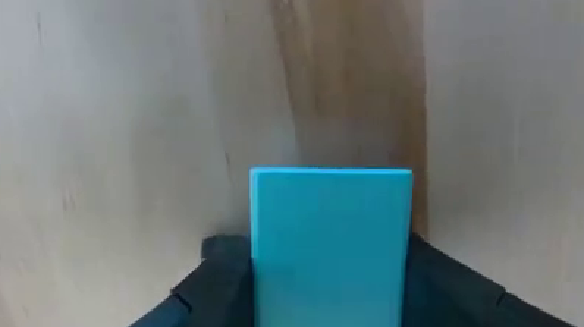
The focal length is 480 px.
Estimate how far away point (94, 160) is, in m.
0.10
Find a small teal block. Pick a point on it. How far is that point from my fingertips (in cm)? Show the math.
Where the fingertips would meet: at (320, 258), depth ≈ 11.0 cm
Small teal block: at (332, 213), depth ≈ 8.5 cm
Forward = object depth - fingertip depth = 8.5 - 11.0 = -2.5 cm
Right of the fingertips ≈ 0.0 cm
Down from the fingertips ≈ -1.2 cm
Straight-line distance = √(forward² + right² + down²) = √((-2.5)² + 0.0² + (-1.2)²) = 2.8 cm
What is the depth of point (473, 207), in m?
0.11
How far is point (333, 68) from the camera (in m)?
0.10
